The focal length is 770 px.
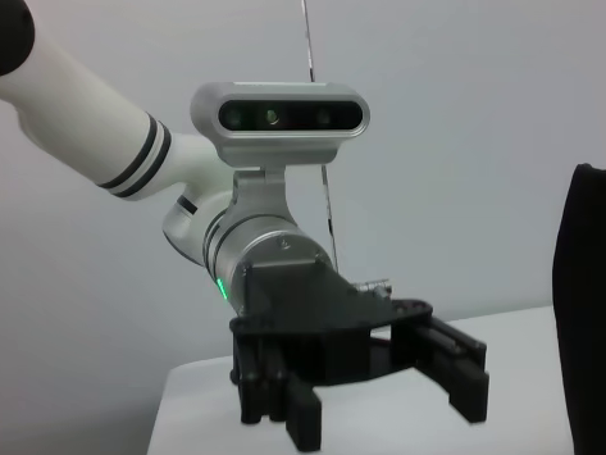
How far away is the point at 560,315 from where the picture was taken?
0.28 meters

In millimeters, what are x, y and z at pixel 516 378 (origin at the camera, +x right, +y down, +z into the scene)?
(184, 130, 658)

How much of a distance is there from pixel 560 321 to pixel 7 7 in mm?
345

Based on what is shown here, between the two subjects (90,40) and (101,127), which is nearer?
(101,127)

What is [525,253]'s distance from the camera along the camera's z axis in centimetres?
88.4

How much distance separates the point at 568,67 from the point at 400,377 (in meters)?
0.41

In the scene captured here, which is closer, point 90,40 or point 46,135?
point 46,135

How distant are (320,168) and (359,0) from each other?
0.603ft

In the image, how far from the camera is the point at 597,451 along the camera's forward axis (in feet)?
0.86

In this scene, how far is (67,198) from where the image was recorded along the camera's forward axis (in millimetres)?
834

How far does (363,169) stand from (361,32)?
0.484 feet

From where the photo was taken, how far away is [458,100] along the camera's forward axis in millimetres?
855

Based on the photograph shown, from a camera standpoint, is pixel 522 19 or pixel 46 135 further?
pixel 522 19

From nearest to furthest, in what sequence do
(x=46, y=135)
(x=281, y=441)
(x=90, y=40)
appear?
1. (x=46, y=135)
2. (x=281, y=441)
3. (x=90, y=40)

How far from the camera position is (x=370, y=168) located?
0.85 m

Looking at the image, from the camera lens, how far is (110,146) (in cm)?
51.5

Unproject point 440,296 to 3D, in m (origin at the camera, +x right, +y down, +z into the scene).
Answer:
(0.157, 0.079, 0.880)

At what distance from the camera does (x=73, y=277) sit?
0.84 m

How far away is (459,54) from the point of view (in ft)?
2.79

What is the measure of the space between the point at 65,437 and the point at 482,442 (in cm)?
50.5

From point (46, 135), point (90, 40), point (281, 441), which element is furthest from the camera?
point (90, 40)

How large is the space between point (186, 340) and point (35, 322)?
0.515ft

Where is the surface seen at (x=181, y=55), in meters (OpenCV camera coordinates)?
(-0.126, -0.179, 0.822)
